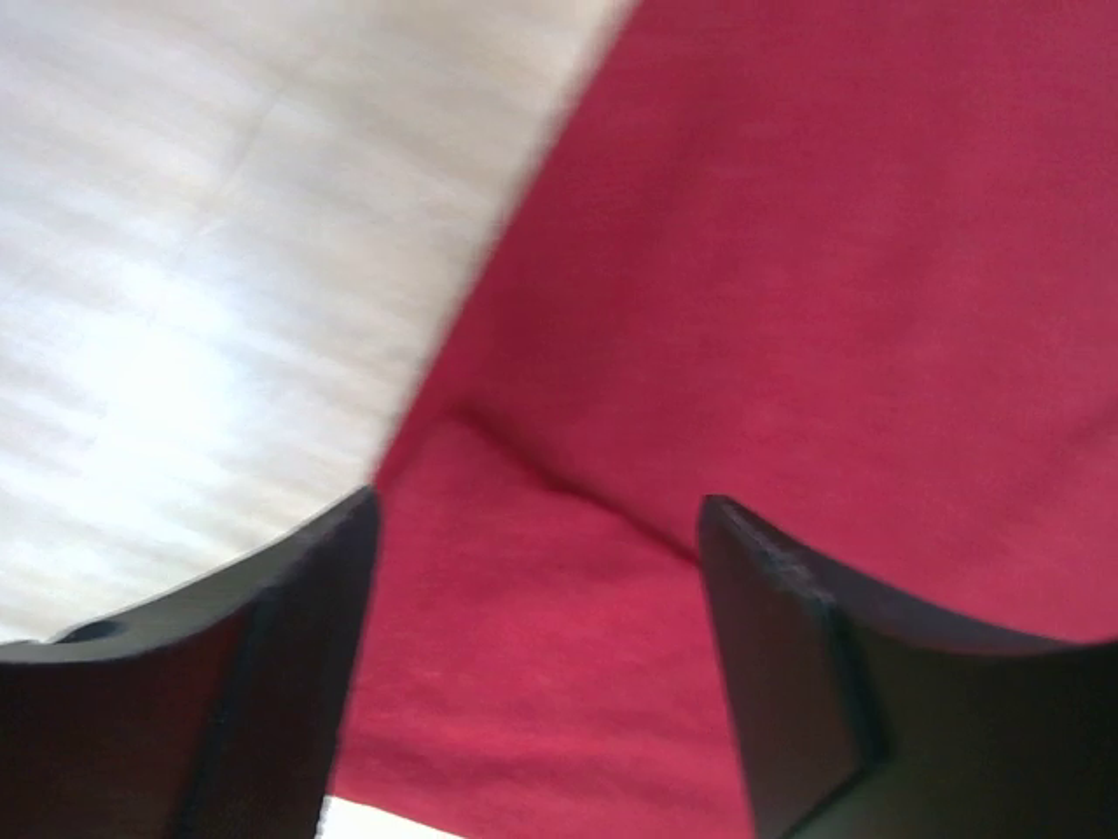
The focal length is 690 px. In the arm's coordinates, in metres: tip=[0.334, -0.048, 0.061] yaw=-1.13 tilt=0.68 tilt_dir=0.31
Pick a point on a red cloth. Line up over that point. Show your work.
Red cloth: pixel (797, 278)
Spot straight below the gripper: (528, 451)
Offset right in the image ≈ 0.076 m
Offset up in the image ≈ 0.048 m
Image right, in the arm's axes = (cos(yaw), sin(yaw)) = (cos(-1.13), sin(-1.13)) = (0.427, -0.904)
Image up, in the arm's axes = (-sin(yaw), cos(yaw)) = (0.904, 0.427)
Move = offset right × image right + offset up × image up = 0.076 × (0.427, -0.904) + 0.048 × (0.904, 0.427) = (0.076, -0.048) m
Goal = tip + move = (0.334, -0.048) + (0.076, -0.048) = (0.410, -0.096) m
Distance to move = √(0.076² + (-0.048)²) = 0.090 m
Lined up before the move (within 0.02 m)? 0.090 ≥ 0.02, so no
